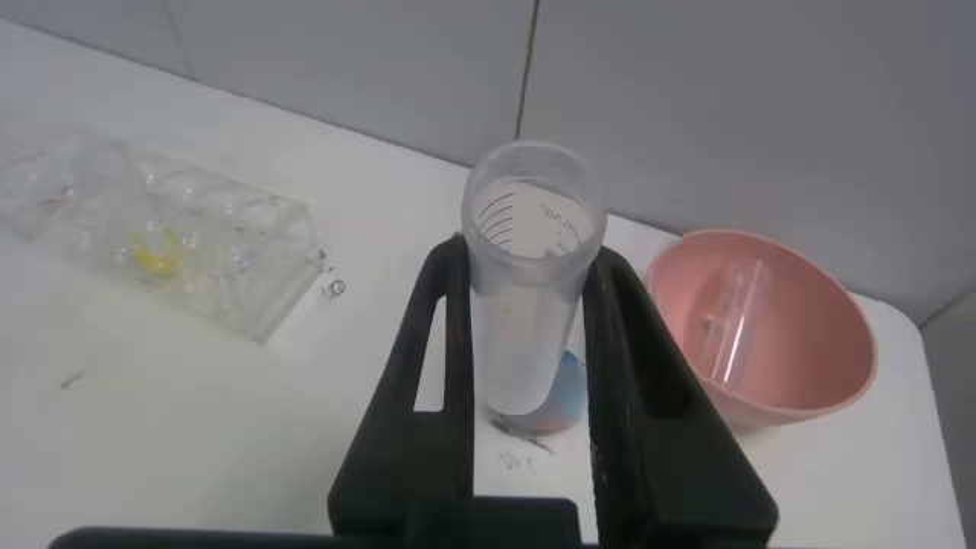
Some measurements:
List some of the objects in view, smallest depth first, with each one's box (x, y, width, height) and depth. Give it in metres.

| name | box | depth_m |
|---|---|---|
| clear plastic tray | [0, 130, 325, 212] | 0.343 |
| pink plastic bowl | [648, 230, 229, 195] | 0.359 |

